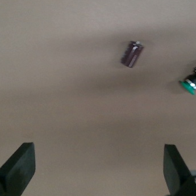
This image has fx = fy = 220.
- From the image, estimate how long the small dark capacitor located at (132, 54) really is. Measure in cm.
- About 5.8 centimeters.
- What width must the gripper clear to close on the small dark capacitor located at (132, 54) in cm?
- About 3.1 centimeters.
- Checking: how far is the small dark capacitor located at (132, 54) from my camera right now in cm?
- About 45.3 centimeters.
